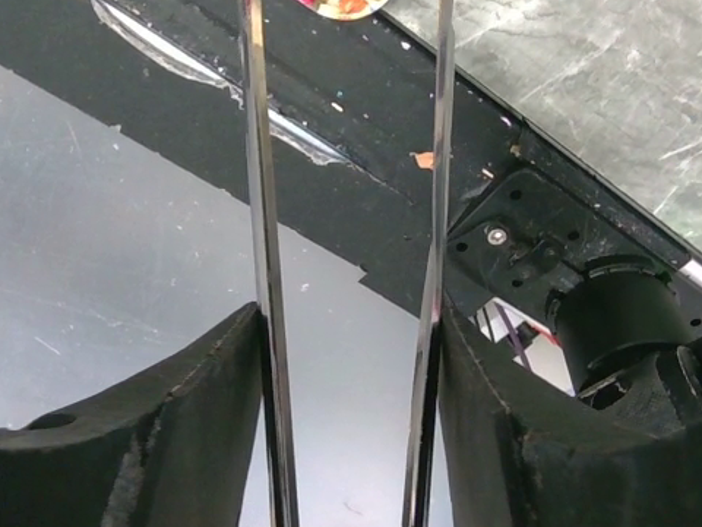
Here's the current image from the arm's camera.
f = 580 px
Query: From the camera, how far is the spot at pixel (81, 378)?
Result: ~15.8 inches
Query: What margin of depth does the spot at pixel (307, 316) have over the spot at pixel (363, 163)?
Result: ~2.7 inches
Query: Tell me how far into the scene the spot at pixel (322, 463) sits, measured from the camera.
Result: ~17.6 inches
